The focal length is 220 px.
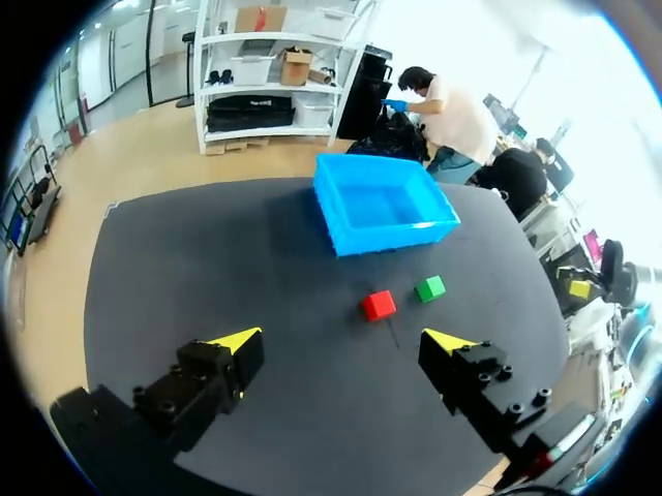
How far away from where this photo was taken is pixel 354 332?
272mm

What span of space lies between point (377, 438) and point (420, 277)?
26.0 centimetres

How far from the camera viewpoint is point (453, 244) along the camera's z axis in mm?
416

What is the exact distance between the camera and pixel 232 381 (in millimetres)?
68

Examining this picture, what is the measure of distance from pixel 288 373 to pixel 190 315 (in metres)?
0.144

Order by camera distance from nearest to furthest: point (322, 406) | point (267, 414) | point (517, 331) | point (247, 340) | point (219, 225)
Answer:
point (247, 340) → point (267, 414) → point (322, 406) → point (219, 225) → point (517, 331)

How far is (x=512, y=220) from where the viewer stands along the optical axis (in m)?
0.597

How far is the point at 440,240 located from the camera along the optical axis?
40.9 centimetres

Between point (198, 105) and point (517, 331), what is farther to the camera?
point (198, 105)

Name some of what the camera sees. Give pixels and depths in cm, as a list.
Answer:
- red cube [380, 304]: 27.0 cm

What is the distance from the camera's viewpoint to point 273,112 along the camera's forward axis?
4.464 ft

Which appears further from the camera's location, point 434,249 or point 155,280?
point 434,249

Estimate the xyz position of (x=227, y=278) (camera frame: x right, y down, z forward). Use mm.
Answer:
(-153, 35, 264)

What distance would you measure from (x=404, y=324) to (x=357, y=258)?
0.405 feet

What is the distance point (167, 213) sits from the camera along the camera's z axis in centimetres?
28.0

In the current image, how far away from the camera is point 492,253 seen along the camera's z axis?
44.7 centimetres

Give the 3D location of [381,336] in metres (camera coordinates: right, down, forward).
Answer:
(0.055, 0.113, 0.277)

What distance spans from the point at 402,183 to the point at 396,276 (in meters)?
0.229
